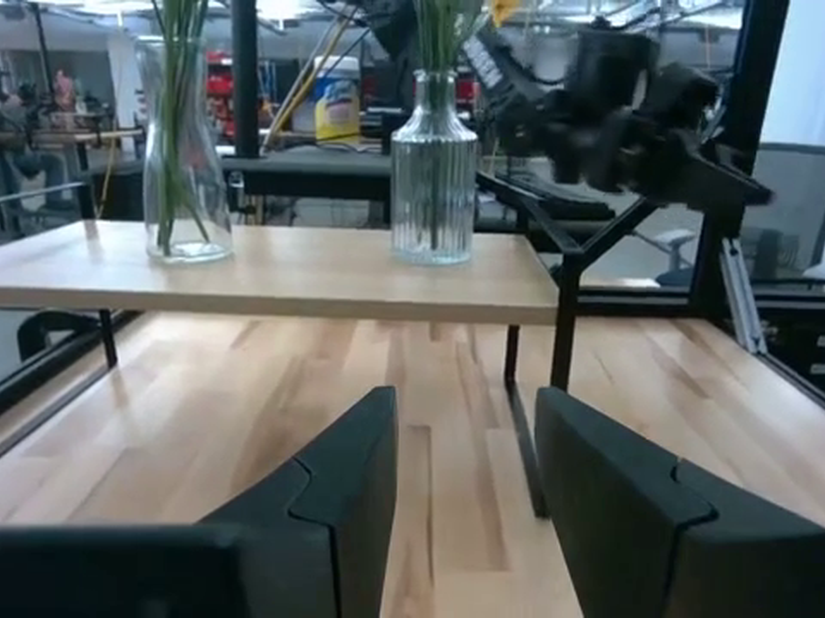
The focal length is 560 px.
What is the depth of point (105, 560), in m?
0.035
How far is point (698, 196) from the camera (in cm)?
44.5
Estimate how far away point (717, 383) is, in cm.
56.4
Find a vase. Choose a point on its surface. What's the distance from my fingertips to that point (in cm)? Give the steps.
Where the fingertips would meet: pixel (469, 411), depth ≈ 11.0 cm
Vase: pixel (433, 151), depth ≈ 38.7 cm
Ahead = object depth - fingertip depth = 38.7 - 11.0 = 27.7 cm
Right of the fingertips ≈ 0.1 cm
Down from the fingertips ≈ -13.2 cm
Straight-line distance = √(ahead² + right² + down²) = √(27.7² + 0.1² + (-13.2)²) = 30.7 cm
